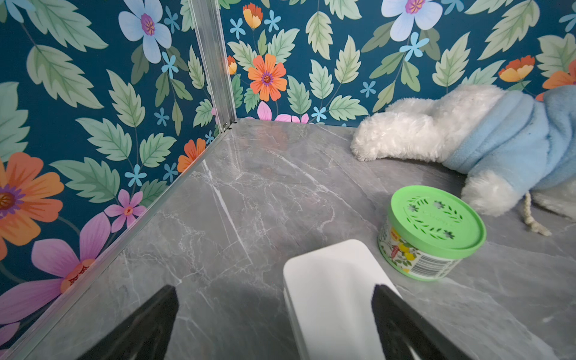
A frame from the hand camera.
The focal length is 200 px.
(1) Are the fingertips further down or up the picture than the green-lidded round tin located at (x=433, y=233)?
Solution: Down.
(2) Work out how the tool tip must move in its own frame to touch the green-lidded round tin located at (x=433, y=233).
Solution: 12.6 centimetres to the right; 2.1 centimetres down; 6.5 centimetres forward.
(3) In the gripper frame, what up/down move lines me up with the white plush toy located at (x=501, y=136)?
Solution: 3.1 centimetres up.
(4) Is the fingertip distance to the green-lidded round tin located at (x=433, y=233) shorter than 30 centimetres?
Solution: Yes.
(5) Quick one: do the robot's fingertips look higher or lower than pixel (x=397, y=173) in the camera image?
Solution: Lower.
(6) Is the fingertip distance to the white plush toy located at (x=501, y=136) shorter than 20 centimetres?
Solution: No.
